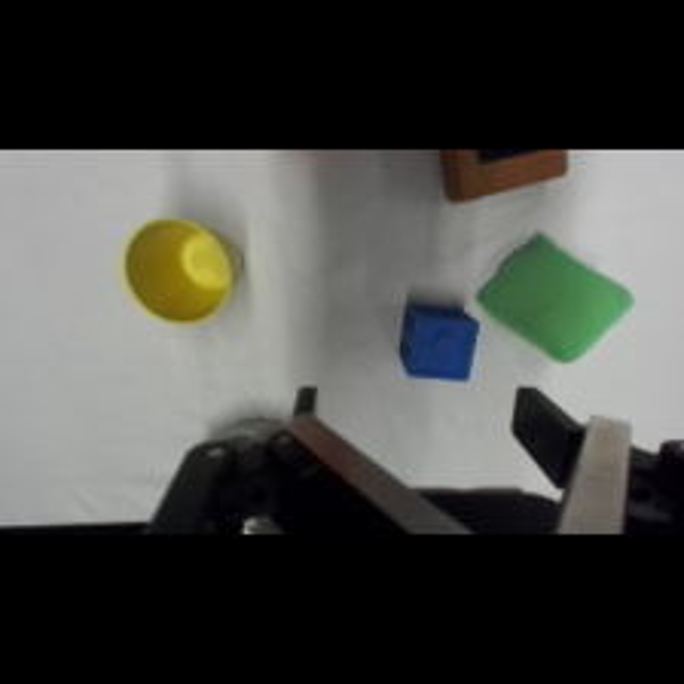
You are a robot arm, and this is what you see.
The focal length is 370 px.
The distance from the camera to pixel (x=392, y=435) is 16.1 inches.
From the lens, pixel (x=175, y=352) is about 14.9 inches away.
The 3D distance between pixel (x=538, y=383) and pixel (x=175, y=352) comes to 15.0 inches.
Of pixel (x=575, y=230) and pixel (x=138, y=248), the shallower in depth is pixel (x=138, y=248).
